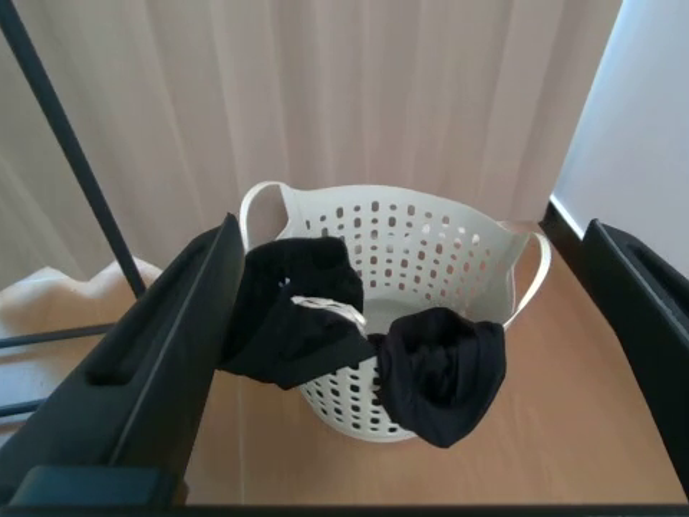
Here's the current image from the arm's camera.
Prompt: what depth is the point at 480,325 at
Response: 599 millimetres

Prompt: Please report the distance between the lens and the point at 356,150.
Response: 1005 millimetres

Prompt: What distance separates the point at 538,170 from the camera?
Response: 1134 millimetres

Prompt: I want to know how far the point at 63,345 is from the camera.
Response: 1014 millimetres

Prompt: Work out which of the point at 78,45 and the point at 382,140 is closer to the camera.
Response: the point at 78,45

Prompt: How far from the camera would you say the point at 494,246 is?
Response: 805 millimetres

